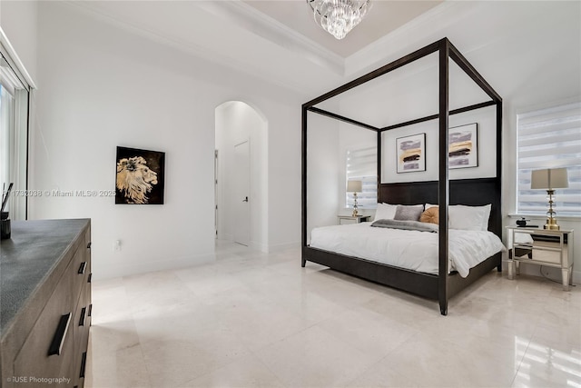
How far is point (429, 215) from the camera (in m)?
3.729
